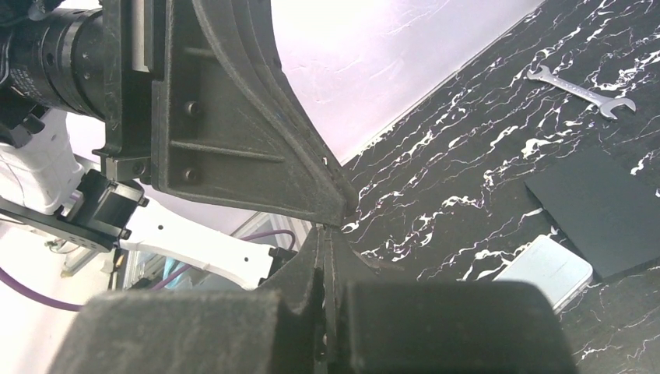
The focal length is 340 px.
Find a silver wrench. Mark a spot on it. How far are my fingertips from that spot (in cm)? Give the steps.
Where the fingertips would meet: pixel (312, 230), depth ≈ 14.9 cm
Silver wrench: pixel (605, 103), depth ≈ 49.2 cm
Ahead = object depth − fingertip depth = 49.2 − 14.9 = 34.3 cm
Right of the fingertips ≈ 41.4 cm
Down from the fingertips ≈ -14.6 cm
Straight-line distance = √(ahead² + right² + down²) = √(34.3² + 41.4² + (-14.6)²) = 55.7 cm
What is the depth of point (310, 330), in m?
0.048
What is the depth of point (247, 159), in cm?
14.7
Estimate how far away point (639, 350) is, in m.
0.340
